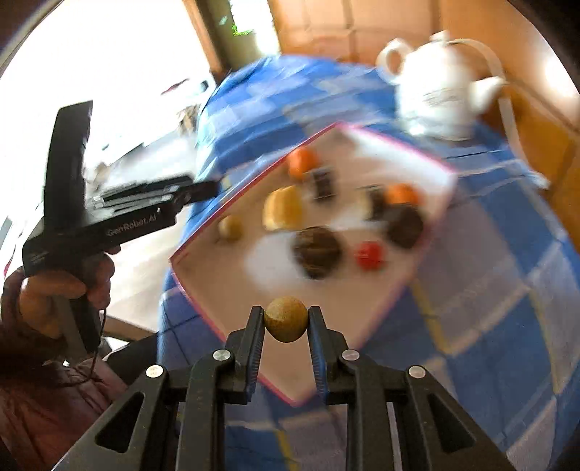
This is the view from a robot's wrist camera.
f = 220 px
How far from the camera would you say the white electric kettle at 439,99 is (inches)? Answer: 8.2 in.
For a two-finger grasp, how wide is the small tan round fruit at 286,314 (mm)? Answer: 24 mm.
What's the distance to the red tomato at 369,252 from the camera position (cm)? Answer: 17.8 cm.
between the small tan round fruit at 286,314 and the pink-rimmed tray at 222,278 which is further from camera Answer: The pink-rimmed tray.
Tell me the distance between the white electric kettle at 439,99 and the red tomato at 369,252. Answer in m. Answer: 0.279 m.
